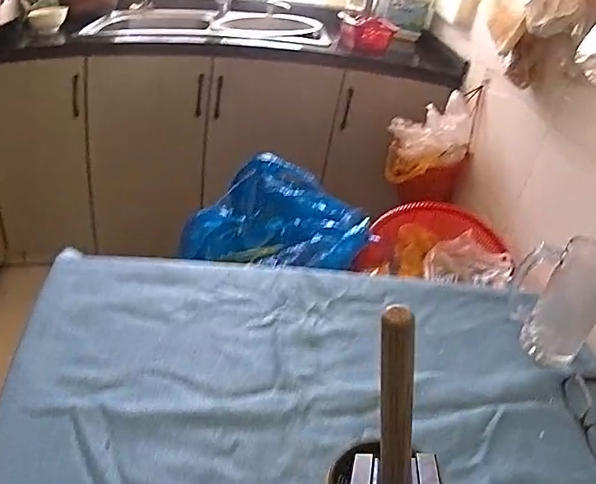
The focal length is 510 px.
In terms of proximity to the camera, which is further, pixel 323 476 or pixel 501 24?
pixel 501 24

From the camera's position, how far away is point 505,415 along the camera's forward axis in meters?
0.481

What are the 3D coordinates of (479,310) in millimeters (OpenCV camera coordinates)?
(234, 86, 622)

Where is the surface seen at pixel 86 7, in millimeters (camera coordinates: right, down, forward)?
(-734, -804, 1473)

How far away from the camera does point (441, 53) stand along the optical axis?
1535 mm

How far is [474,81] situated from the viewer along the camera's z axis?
1.306 metres

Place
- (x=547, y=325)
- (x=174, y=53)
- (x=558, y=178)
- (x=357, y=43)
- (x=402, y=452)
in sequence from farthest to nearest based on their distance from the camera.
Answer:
(x=357, y=43), (x=174, y=53), (x=558, y=178), (x=547, y=325), (x=402, y=452)

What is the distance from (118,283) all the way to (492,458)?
0.455 m

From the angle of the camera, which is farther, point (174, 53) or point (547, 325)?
point (174, 53)

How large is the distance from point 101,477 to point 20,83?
1309mm

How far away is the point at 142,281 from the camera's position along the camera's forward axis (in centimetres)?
57.9

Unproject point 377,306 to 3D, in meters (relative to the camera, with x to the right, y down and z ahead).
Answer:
(0.095, 0.077, 0.600)

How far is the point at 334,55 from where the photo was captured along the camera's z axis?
1344mm

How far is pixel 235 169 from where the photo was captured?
1.520 metres

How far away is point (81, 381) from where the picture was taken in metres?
0.450

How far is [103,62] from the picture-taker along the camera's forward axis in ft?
4.244

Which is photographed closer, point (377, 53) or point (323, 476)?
point (323, 476)

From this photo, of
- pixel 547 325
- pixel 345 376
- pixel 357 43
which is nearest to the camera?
pixel 345 376

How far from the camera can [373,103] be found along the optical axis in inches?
56.06

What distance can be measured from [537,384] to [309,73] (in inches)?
42.74

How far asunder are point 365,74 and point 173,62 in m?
0.530

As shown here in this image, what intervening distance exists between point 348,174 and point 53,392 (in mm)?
1229

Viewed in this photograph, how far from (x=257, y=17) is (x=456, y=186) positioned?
0.864 metres
